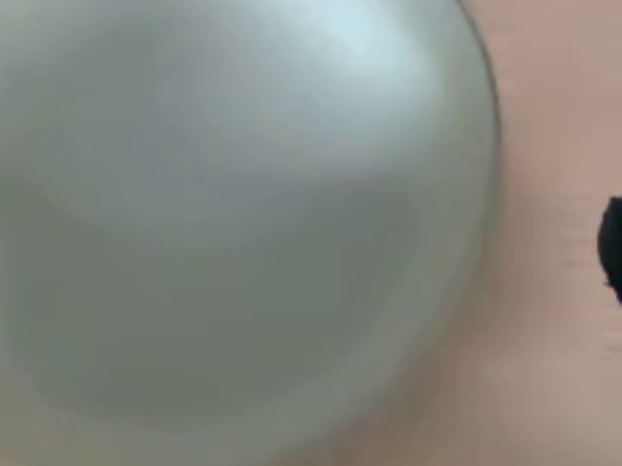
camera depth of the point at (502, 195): 0.22m
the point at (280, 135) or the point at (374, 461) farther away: the point at (280, 135)
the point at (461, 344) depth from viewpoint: 0.21m
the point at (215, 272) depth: 0.22m
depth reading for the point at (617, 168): 0.22m
